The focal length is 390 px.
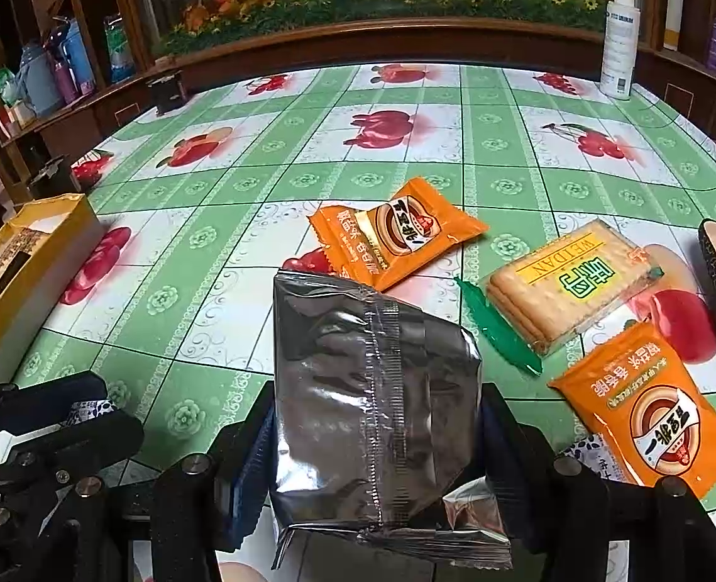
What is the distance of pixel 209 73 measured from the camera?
1.14m

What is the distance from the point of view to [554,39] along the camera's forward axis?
2.898 feet

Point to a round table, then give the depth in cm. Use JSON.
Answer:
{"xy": [510, 155], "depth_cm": 28.6}

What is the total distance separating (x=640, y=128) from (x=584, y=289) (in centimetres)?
31.9

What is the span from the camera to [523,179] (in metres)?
0.26

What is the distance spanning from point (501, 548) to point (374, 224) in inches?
6.72

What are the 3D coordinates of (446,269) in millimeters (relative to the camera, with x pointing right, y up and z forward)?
(48, 12, 206)

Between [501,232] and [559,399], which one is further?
[501,232]

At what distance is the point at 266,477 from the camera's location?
0.298 ft

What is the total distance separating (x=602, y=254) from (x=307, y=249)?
0.17 meters

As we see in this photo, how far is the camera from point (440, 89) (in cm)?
40.8

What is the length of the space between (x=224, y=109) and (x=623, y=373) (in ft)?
1.75

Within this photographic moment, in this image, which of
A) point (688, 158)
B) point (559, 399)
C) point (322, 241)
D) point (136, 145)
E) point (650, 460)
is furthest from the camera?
point (136, 145)

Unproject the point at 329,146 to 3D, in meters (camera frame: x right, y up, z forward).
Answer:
(-0.026, 0.130, 0.331)

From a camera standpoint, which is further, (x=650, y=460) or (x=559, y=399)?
(x=559, y=399)

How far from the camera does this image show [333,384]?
10.6 cm

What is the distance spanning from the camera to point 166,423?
0.530ft

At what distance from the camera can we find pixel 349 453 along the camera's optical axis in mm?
94
